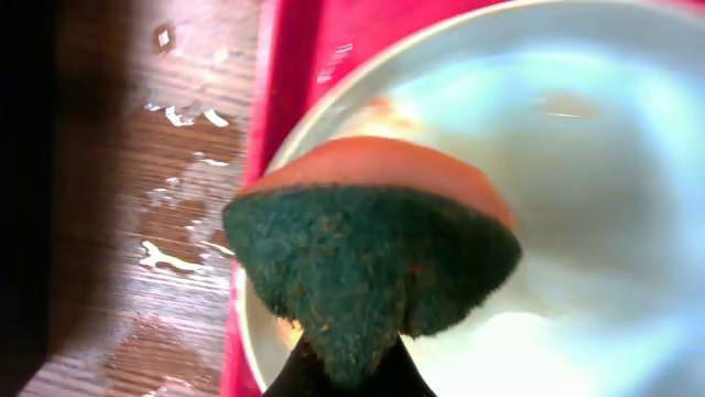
**Question:** Estimate the real-world distance between pixel (107, 246) and pixel (120, 158). Report lengths in millimetres.
**Answer:** About 36 mm

**Question:** pixel (671, 211) vs pixel (66, 320), which is further away
**Answer:** Pixel (66, 320)

**Question:** Say how far pixel (66, 320) is from pixel (671, 211). Report lengths in millimetres.
**Answer:** About 232 mm

**Question:** From where the camera stands, is pixel (371, 287) or pixel (107, 246) closer?
**Answer:** Pixel (371, 287)

**Question:** depth of pixel (120, 158) relative to pixel (342, 233), how much more
Report lengths in millimetres.
**Answer:** About 64 mm

**Question:** Could you estimate how far pixel (554, 162) is from the camera? Report lengths in millimetres.
**Answer:** About 116 mm

